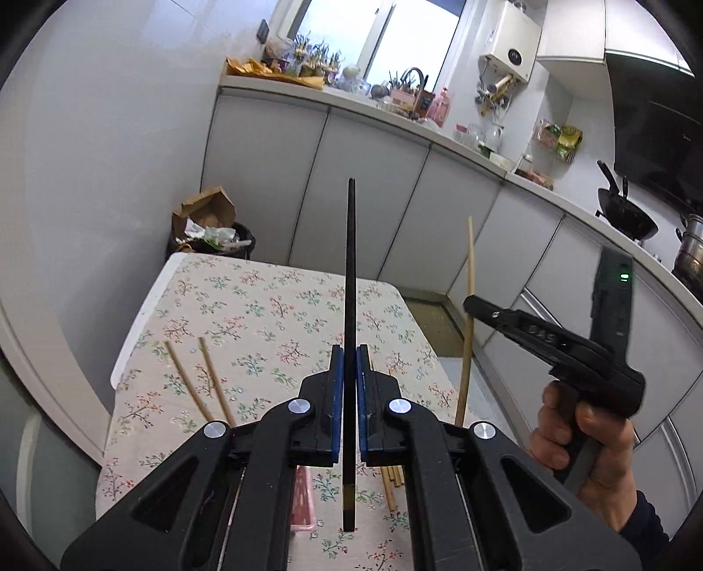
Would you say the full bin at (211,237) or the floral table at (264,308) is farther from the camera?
The full bin

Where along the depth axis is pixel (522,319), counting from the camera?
16.1 cm

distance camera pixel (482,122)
133.0 cm

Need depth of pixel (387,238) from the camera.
111.4 cm

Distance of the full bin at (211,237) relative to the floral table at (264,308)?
30.6 cm

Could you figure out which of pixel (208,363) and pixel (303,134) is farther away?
Pixel (303,134)

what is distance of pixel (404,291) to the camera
130.3 cm

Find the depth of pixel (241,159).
82.8 cm

